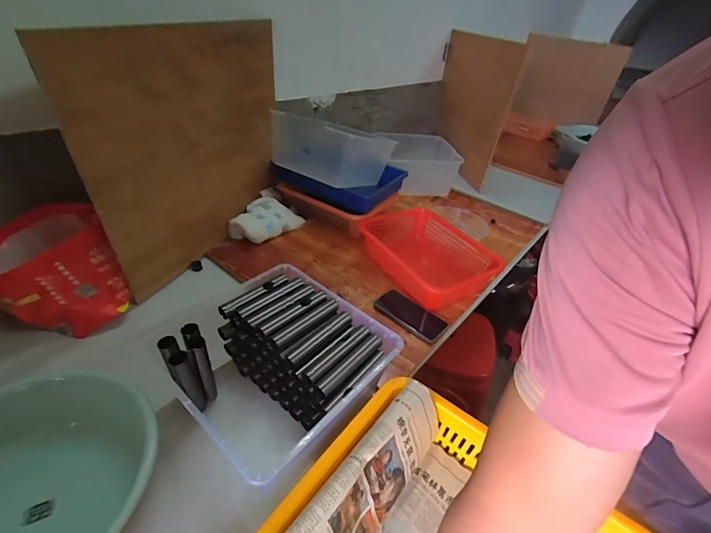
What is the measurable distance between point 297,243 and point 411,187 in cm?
48.3

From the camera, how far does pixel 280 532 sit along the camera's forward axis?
394 millimetres

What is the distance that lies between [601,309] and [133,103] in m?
0.752

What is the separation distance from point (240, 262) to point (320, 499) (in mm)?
619

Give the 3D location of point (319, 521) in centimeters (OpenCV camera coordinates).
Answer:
(-4.0, 27.8, 37.2)

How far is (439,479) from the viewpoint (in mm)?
522

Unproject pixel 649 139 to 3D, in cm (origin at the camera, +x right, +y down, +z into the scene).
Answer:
(14.2, -6.1, 17.0)

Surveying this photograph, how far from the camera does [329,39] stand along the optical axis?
79.6 cm

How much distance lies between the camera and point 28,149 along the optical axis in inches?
25.58

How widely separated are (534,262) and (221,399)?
1.011 metres

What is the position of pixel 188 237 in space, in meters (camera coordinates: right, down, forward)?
(-0.411, -0.070, 0.844)

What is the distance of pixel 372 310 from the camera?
0.804 metres

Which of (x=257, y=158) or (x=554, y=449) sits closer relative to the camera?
(x=554, y=449)

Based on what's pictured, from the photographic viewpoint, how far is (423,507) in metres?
0.490

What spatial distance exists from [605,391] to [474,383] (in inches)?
30.30

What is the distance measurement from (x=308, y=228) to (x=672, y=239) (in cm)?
94.0

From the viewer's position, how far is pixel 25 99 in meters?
0.619

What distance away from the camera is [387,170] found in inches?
42.11

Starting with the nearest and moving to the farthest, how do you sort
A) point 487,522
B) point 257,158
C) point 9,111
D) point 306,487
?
point 487,522
point 306,487
point 9,111
point 257,158

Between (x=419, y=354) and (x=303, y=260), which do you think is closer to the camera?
(x=419, y=354)

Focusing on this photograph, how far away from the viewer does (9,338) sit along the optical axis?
65.7 centimetres

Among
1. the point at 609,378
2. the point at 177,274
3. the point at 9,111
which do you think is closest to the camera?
the point at 609,378

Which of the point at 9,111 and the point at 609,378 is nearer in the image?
the point at 609,378
